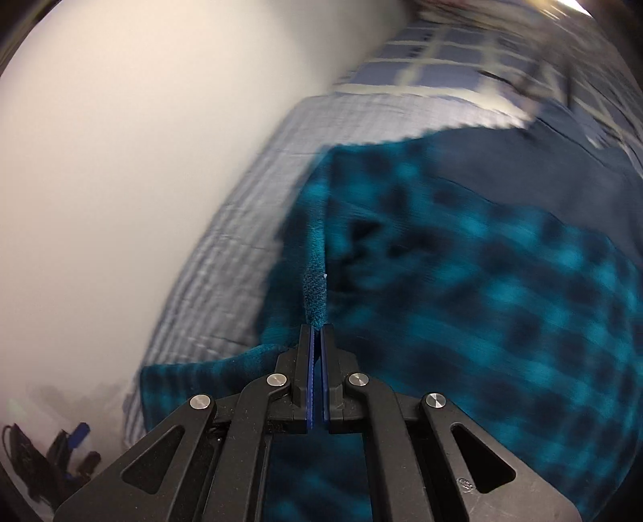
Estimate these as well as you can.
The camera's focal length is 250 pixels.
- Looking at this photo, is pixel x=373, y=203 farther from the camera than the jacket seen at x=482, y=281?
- Yes.
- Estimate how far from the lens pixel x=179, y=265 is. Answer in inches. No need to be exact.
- 13 inches.
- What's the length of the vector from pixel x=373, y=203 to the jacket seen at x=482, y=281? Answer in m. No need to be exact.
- 0.11 meters.
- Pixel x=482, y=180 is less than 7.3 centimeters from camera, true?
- No.
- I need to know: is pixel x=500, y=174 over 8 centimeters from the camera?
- Yes.
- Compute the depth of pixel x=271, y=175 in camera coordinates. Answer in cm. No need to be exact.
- 28 centimeters.
